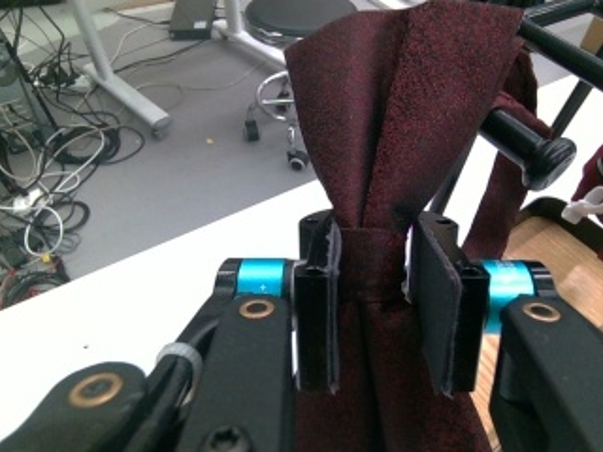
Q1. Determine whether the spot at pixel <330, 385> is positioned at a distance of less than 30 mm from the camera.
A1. No.

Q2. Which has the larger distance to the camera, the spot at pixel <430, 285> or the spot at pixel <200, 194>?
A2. The spot at pixel <200, 194>.

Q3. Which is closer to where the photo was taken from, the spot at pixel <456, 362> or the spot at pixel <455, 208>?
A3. The spot at pixel <456, 362>.

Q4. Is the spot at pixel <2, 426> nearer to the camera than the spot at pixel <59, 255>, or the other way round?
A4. The spot at pixel <2, 426>.

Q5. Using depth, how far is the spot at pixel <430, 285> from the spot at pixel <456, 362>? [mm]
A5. 16 mm.

